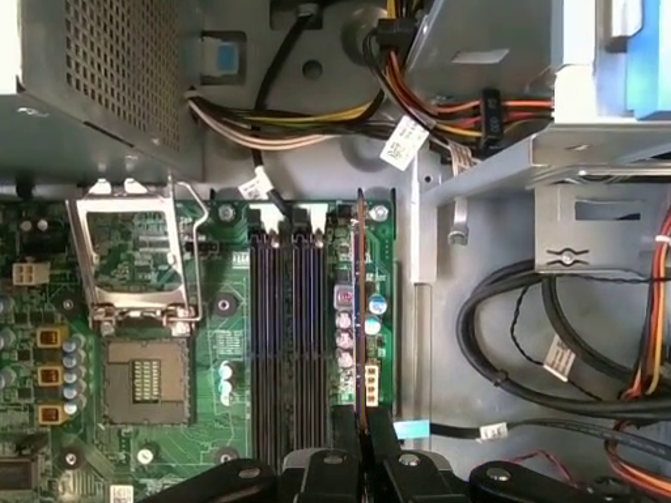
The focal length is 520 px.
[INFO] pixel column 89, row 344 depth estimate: 24.3 centimetres
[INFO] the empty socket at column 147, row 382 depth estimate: 24.3 centimetres
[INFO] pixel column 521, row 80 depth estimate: 21.3 centimetres
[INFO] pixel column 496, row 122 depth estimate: 22.0 centimetres
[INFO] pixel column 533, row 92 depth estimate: 22.9 centimetres
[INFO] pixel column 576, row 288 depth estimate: 25.8 centimetres
